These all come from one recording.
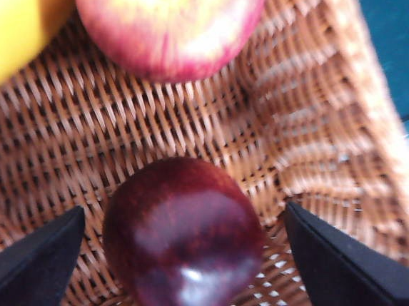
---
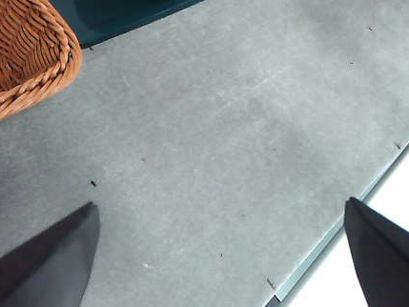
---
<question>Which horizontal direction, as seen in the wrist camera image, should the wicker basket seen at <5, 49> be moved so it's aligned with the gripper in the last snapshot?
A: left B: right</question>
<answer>B: right</answer>
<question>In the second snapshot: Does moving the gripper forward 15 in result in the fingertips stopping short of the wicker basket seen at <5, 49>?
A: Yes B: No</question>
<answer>B: No</answer>
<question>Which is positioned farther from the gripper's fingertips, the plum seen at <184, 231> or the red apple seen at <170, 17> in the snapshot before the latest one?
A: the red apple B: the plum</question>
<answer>A: the red apple</answer>
